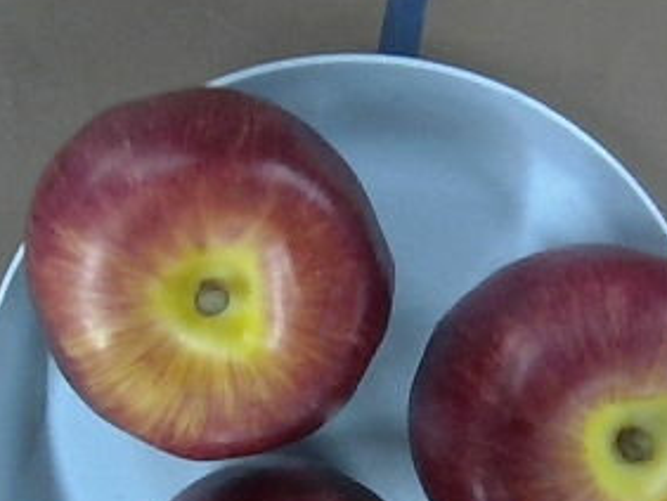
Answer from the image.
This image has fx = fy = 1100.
Q1. Would you say point (341, 218) is behind point (431, 133), depth-wise, from the camera's view? Answer in JSON.
A1. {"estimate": false}

Q2. between point (635, 100) and point (363, 239) which is further from camera
Answer in JSON.
A2. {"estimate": "point (635, 100)"}

Q3. What's the camera depth reading for point (344, 249)? Answer in cm. Answer in JSON.
A3. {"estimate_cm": 21.5}

Q4. How far back from the lens is point (646, 53)? Answer in cm. Answer in JSON.
A4. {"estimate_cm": 28.4}

Q5. depth from camera for point (497, 121)
Answer in cm. Answer in JSON.
A5. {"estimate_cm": 26.7}

